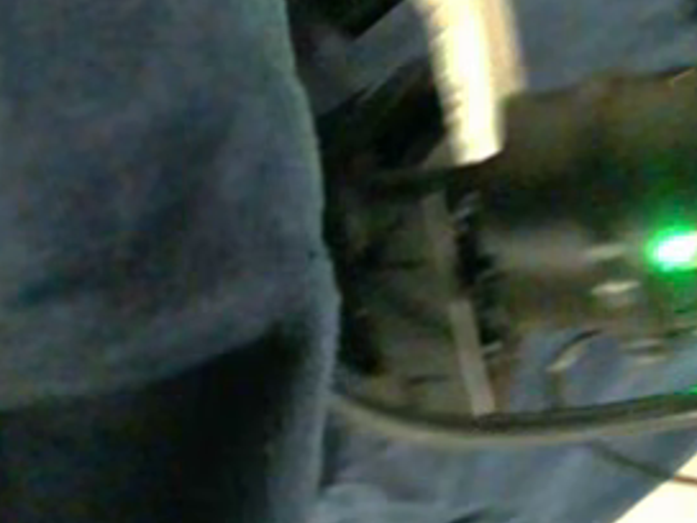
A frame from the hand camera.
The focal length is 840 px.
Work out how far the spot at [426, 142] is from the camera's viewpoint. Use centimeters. Somewhere near 19.3 cm.
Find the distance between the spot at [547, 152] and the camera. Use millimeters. Close to 187 mm.
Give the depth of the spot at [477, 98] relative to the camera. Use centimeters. The spot at [477, 98] sits about 18.7 cm away.
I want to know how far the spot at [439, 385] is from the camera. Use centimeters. Depth: 19.3 cm.
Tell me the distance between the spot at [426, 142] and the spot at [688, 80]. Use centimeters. It's about 5.4 cm.
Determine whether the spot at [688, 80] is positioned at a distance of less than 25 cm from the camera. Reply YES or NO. YES
